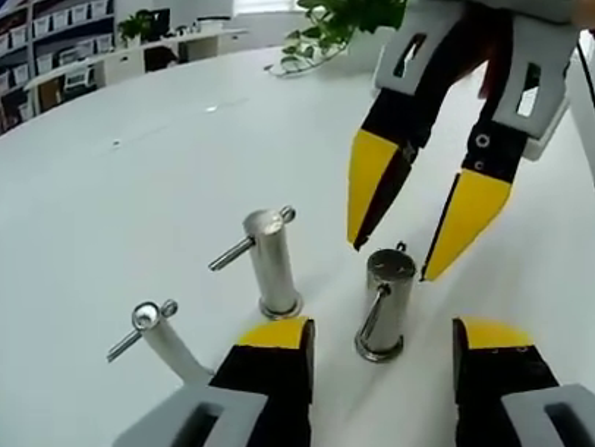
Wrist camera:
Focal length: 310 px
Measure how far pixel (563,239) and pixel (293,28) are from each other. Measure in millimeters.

3501 millimeters

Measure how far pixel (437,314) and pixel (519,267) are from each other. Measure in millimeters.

83 millimeters

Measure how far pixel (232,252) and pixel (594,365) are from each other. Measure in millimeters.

214 millimeters

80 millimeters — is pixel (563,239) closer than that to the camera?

nope

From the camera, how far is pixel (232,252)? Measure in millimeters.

135 millimeters

